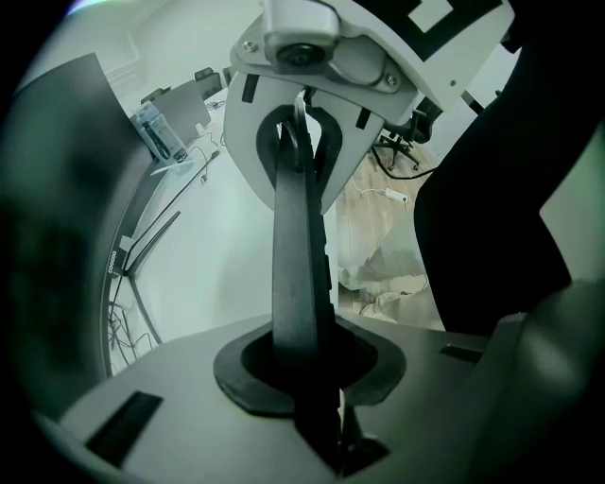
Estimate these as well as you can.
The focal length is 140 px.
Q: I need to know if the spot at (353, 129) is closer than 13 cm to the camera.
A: yes
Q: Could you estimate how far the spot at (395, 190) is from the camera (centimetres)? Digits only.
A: 122.5
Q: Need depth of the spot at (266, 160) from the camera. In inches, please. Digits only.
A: 3.5
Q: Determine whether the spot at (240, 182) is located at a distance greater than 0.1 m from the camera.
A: yes
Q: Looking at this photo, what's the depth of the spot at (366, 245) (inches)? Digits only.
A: 41.2
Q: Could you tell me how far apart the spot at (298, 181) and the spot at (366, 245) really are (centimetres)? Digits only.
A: 106.9
